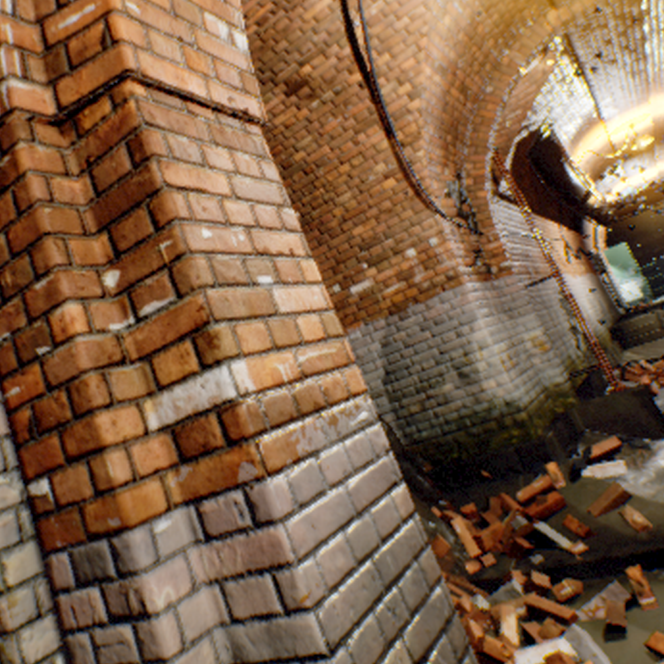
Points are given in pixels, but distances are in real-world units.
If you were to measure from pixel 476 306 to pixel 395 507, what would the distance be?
468 cm

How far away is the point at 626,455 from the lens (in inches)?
253

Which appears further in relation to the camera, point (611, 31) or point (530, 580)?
point (611, 31)

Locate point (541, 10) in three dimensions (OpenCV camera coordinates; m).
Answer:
(2.31, -3.62, 6.88)

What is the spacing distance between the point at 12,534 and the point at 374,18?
200 inches

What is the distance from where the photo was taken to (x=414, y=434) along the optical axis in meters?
6.75

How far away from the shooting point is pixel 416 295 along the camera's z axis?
656 centimetres

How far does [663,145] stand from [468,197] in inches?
496

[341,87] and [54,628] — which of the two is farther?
[341,87]

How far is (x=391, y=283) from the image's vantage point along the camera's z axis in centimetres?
665

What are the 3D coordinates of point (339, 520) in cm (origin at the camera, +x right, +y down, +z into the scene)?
(1, 46, 162)

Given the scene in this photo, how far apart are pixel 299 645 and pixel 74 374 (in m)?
0.80

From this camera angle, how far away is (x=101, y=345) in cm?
151

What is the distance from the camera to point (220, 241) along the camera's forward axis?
1624 mm

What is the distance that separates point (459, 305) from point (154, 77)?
5.11m

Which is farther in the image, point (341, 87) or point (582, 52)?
point (582, 52)

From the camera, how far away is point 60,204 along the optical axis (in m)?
1.55

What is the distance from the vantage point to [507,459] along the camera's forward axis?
6261mm

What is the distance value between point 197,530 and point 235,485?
0.56 ft

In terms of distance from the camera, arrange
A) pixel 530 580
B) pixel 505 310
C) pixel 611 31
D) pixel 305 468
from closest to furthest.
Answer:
1. pixel 305 468
2. pixel 530 580
3. pixel 505 310
4. pixel 611 31

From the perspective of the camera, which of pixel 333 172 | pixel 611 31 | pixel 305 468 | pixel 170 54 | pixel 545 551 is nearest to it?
pixel 305 468

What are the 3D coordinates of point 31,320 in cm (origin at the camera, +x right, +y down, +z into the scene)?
(-79, -3, 153)

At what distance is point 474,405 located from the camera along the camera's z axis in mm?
6448
